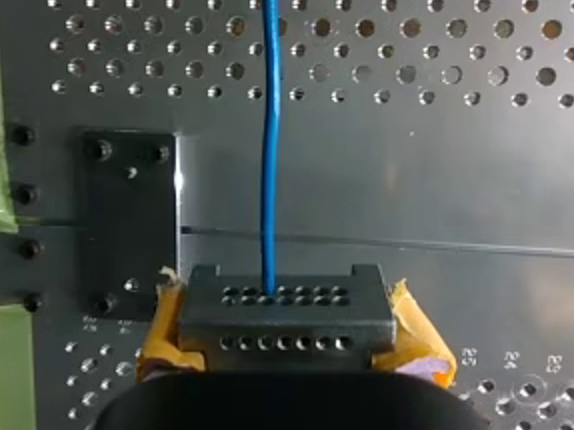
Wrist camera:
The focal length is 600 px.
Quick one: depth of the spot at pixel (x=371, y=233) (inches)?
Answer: Approx. 11.6 in.
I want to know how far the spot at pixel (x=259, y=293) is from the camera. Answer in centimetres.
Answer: Approx. 11.8 cm.
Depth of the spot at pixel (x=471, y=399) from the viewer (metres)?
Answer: Approx. 0.305 m.
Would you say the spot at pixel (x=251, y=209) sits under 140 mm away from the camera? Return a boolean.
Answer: False
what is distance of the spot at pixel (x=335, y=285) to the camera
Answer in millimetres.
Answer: Approx. 121 mm.
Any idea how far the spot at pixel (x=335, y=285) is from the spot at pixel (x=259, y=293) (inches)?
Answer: Approx. 0.6 in.
